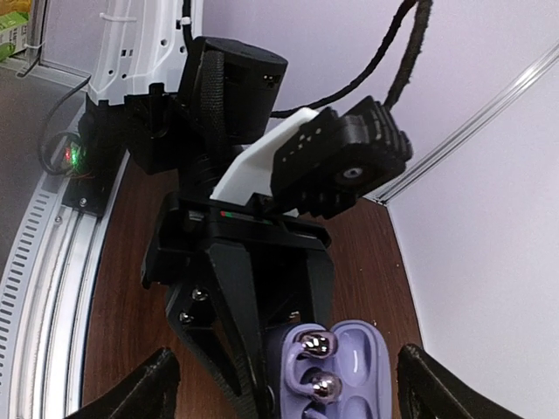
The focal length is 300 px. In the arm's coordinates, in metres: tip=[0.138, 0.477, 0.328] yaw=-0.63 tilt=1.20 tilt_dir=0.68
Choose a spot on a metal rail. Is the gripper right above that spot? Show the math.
Metal rail: at (52, 262)
Spot straight below the gripper: (265, 371)
Error right in the image: about -0.164 m
Error up in the image: about 0.125 m
Image right, in the arm's axes = (cos(yaw), sin(yaw)) = (cos(-0.63), sin(-0.63)) = (0.808, -0.589)
Image up, in the arm's axes = (-sin(yaw), cos(yaw)) = (0.589, 0.808)
Move = error right * image right + error up * image up = -0.164 * (0.808, -0.589) + 0.125 * (0.589, 0.808) = (-0.059, 0.198) m
New position = tip + move = (0.138, 0.477) + (-0.059, 0.198) = (0.079, 0.675) m
Length of the move = sqrt((-0.059)^2 + 0.198^2) = 0.207 m
Lined up (within 0.02 m)? 0.207 >= 0.02, so no
